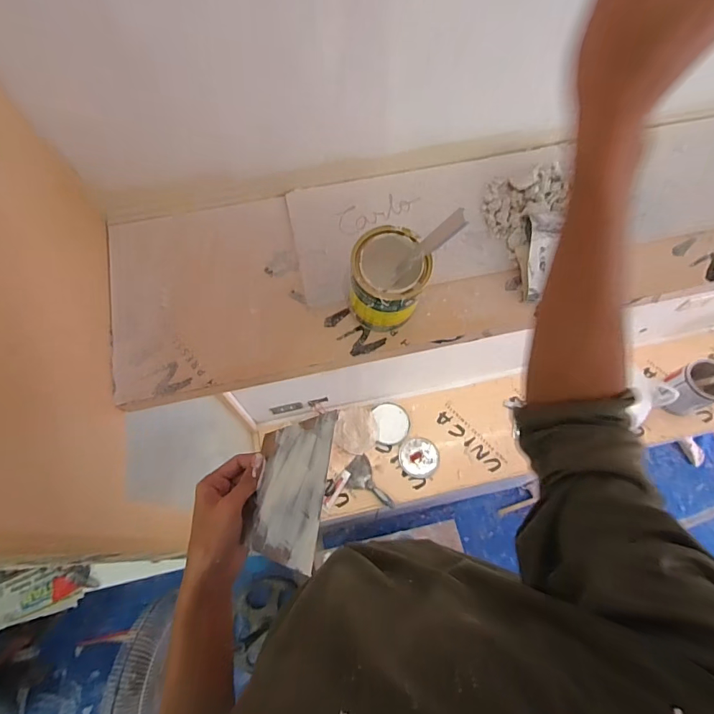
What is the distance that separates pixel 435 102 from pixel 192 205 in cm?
43.5

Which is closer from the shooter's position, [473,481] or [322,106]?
[322,106]

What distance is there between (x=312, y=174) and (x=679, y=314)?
154.6cm

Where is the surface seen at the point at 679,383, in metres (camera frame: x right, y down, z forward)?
(1.243, 0.101, 1.607)

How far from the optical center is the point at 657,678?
0.625ft

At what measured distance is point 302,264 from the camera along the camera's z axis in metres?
0.688

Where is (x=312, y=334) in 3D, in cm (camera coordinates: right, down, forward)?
(-7.0, -3.5, 65.2)

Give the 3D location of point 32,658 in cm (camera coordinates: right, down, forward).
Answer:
(-157.0, 145.9, 202.2)

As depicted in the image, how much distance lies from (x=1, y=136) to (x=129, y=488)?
1.381 m

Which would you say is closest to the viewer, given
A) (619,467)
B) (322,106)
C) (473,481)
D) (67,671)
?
(619,467)

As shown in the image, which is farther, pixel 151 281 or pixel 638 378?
pixel 638 378

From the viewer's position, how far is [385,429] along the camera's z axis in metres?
1.692

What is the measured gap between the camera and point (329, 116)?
0.619 meters

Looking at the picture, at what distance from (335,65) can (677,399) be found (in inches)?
67.84

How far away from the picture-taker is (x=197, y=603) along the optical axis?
38.5 cm

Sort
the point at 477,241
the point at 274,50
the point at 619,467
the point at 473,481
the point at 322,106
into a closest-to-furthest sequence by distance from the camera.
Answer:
the point at 619,467 → the point at 274,50 → the point at 322,106 → the point at 477,241 → the point at 473,481

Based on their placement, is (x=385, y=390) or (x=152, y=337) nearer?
(x=152, y=337)

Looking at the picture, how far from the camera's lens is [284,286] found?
0.677m

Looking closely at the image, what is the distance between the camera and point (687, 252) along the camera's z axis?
703 mm

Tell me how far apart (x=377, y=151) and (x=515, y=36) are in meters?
0.237

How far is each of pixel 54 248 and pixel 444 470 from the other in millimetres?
1438

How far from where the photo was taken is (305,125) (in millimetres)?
634

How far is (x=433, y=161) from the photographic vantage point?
72.8 centimetres
